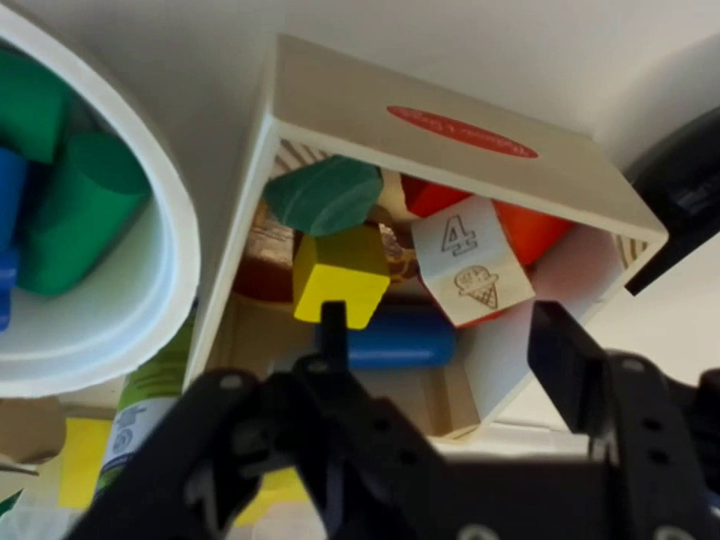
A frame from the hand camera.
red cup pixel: not found
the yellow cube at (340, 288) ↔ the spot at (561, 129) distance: 10.3 centimetres
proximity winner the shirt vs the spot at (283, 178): shirt not found
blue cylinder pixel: (405, 337)
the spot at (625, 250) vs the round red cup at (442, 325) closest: no round red cup in view
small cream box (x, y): (333, 97)
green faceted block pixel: (325, 196)
